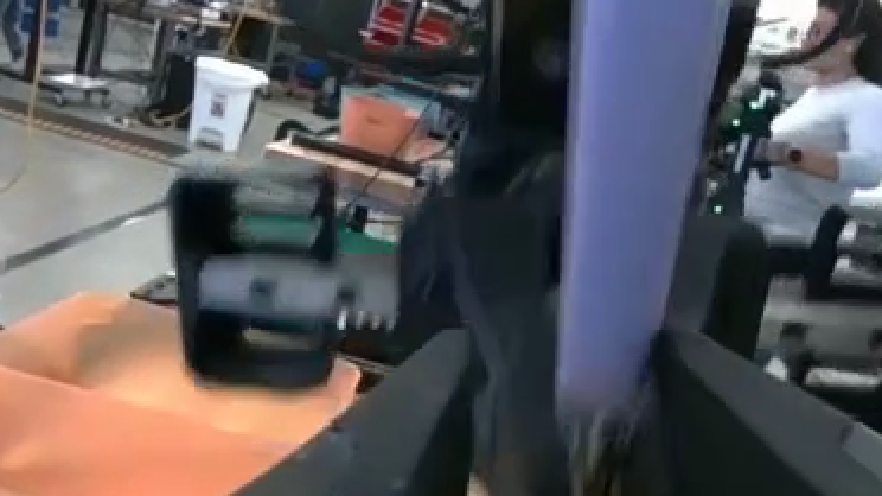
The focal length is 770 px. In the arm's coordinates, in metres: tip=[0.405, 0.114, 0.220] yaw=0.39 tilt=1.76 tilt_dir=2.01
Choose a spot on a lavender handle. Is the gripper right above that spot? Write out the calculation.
Lavender handle: pixel (622, 369)
Going straight down, the gripper lands at: (552, 439)
Gap right in the image ≈ 0.006 m
Gap up in the image ≈ -0.004 m
Image right, in the arm's axes = (cos(yaw), sin(yaw)) = (cos(0.39), sin(0.39)) = (0.925, 0.380)
Image up, in the arm's axes = (-sin(yaw), cos(yaw)) = (-0.380, 0.925)
Move = gap right × image right + gap up × image up = 0.006 × (0.925, 0.380) + (-0.004) × (-0.380, 0.925) = (0.007, -0.001) m
New position = tip + move = (0.405, 0.114) + (0.007, -0.001) = (0.412, 0.113) m
Distance to move = √(0.007² + (-0.001)²) = 0.007 m
Lined up (within 0.02 m)? 0.007 < 0.02, so yes
